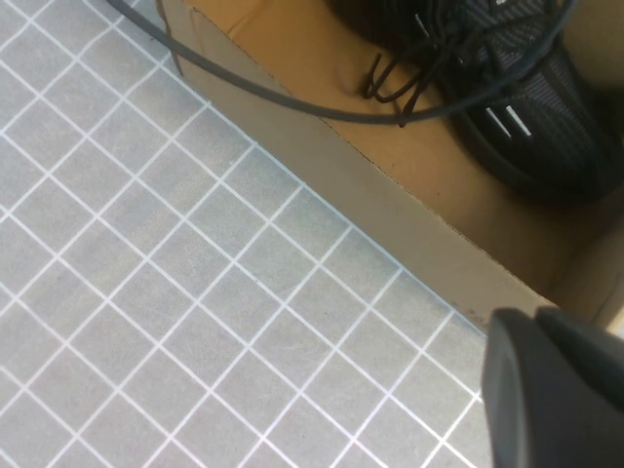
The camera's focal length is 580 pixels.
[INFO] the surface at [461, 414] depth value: 0.411 m
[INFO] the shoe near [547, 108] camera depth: 0.406 m
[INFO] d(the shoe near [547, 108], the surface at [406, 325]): 0.179 m
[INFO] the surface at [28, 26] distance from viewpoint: 0.452 m
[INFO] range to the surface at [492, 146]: 0.433 m
